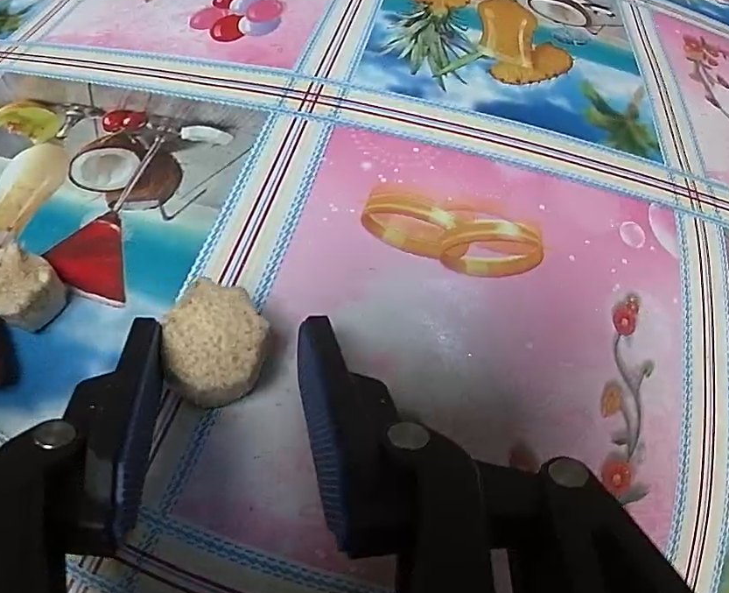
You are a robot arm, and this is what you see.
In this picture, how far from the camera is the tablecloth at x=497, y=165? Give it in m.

0.167 m

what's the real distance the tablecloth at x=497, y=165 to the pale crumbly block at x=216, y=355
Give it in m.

0.108 m

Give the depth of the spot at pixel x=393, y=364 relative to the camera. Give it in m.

0.133 m

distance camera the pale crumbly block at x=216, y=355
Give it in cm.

11.1 cm

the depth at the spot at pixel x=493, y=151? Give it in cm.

17.1 cm

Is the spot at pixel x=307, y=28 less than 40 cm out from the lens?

Yes

